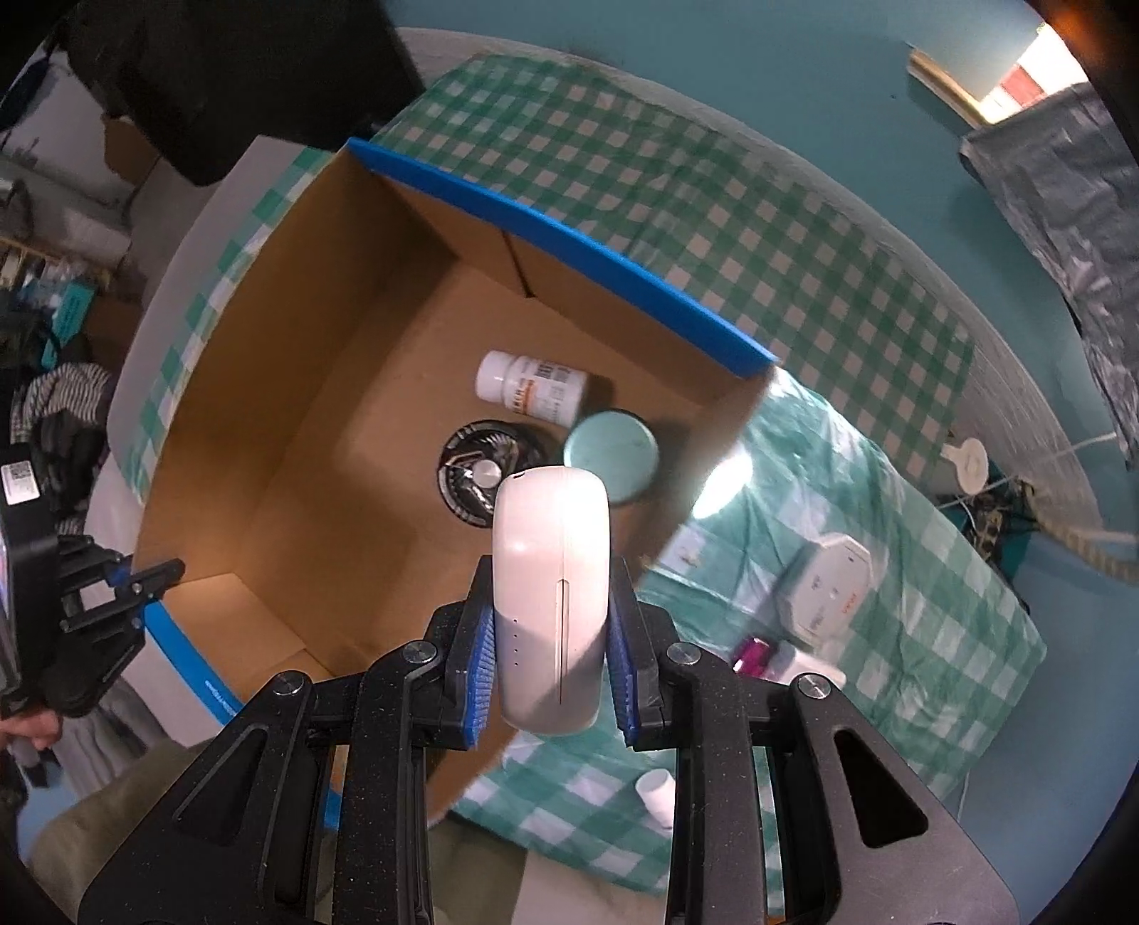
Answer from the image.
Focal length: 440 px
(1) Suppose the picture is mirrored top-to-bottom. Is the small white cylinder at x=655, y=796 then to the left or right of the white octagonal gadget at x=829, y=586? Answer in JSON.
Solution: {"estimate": "left"}
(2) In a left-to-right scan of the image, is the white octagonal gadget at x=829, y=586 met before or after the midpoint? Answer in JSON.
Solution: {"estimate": "after"}
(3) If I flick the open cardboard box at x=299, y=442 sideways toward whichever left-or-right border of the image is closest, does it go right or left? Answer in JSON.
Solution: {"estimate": "left"}
